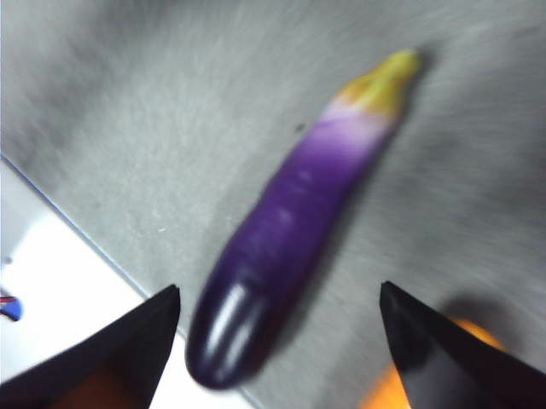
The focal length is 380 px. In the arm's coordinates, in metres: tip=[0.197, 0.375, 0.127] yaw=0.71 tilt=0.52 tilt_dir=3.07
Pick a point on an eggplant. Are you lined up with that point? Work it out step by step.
Eggplant: pixel (290, 231)
Where the gripper would land: (346, 255)
Offset right in the image ≈ -0.019 m
Offset up in the image ≈ 0.015 m
Image right, in the arm's axes = (cos(yaw), sin(yaw)) = (cos(0.71), sin(0.71)) = (0.758, 0.652)
Image up, in the arm's axes = (-sin(yaw), cos(yaw)) = (-0.652, 0.758)
Move = offset right × image right + offset up × image up = -0.019 × (0.758, 0.652) + 0.015 × (-0.652, 0.758) = (-0.024, -0.001) m
Target = tip + move = (0.197, 0.375) + (-0.024, -0.001) = (0.173, 0.374) m
Distance to move = √((-0.024)² + (-0.001)²) = 0.024 m
Lined up (within 0.02 m)? 0.024 ≥ 0.02, so no
